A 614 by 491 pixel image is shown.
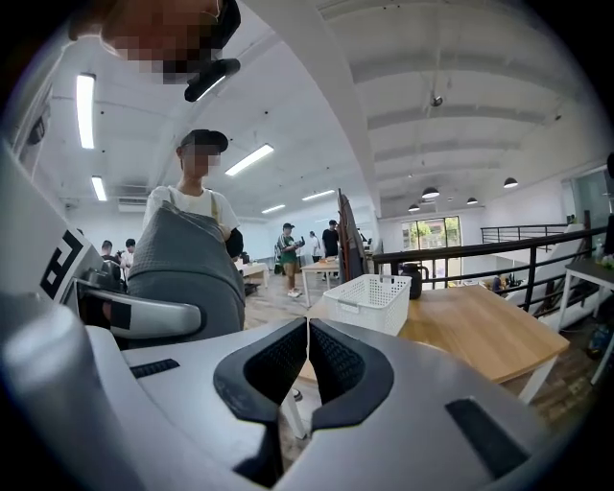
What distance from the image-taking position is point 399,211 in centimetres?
603.1

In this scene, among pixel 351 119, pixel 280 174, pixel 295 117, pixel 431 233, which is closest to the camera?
pixel 351 119

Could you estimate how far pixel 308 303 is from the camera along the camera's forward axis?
2.471m

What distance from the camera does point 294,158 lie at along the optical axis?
3.649 metres

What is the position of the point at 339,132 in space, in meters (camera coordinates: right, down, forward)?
(0.691, -2.590, 2.752)

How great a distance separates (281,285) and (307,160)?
3703mm

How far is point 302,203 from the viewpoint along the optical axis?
584.1 cm

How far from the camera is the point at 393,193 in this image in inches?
226.49

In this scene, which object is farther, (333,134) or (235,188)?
(235,188)

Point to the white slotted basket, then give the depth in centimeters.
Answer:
(369, 299), 71.2 centimeters

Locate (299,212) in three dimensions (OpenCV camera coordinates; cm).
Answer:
(-36.7, -144.3, 593.8)

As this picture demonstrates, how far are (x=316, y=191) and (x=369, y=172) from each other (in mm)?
3636

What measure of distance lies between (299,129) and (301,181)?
2515 mm

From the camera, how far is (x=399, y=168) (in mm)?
4054

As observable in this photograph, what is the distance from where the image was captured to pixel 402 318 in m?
0.501

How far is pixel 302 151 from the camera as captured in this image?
3380 mm

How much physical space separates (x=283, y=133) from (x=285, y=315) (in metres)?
3.621
